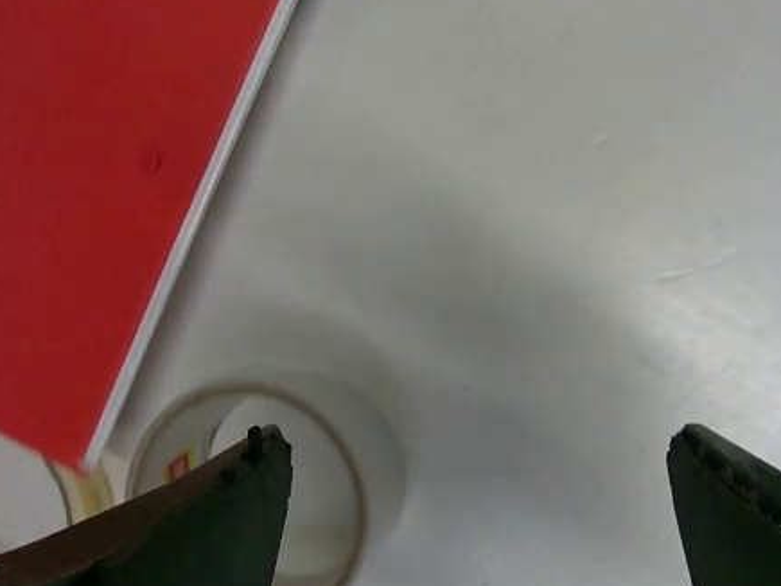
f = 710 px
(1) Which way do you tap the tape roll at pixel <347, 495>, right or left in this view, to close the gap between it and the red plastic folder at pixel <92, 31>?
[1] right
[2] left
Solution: [2] left
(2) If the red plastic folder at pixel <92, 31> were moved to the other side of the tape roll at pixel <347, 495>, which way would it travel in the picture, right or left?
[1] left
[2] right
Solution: [2] right
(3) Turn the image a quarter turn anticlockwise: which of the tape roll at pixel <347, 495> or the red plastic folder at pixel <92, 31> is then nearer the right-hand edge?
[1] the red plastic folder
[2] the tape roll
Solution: [2] the tape roll
